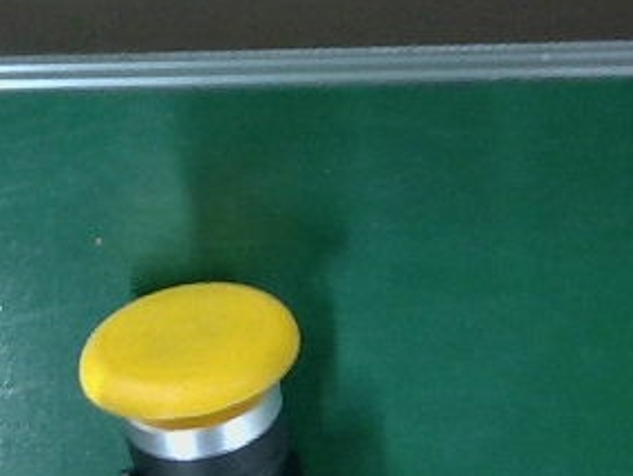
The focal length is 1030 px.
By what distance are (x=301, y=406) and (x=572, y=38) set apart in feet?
0.37

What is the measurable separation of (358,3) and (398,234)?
0.247 feet

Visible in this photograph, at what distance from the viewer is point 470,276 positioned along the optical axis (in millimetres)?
197

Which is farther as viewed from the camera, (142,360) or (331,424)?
(331,424)

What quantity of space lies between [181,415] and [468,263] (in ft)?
0.20

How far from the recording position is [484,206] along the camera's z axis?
19.1 centimetres

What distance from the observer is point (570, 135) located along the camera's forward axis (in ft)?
0.61

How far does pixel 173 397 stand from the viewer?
0.561 ft

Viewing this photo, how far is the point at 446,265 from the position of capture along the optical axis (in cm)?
19.6

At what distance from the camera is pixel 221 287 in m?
0.19

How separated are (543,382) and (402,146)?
0.06 metres

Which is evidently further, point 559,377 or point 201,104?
point 559,377

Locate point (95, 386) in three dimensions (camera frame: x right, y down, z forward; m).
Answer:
(-0.038, 0.026, 0.175)

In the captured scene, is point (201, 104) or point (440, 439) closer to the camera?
point (201, 104)

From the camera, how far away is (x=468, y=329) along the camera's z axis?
201 millimetres

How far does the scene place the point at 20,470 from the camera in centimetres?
21.1

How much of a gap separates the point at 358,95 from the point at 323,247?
0.03 metres

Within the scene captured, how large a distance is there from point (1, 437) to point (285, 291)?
2.64 inches

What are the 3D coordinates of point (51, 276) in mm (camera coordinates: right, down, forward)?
(-51, 8, 194)

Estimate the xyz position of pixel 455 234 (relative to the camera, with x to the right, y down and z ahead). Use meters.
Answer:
(0.025, -0.001, 0.193)

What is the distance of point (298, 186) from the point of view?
0.19 meters
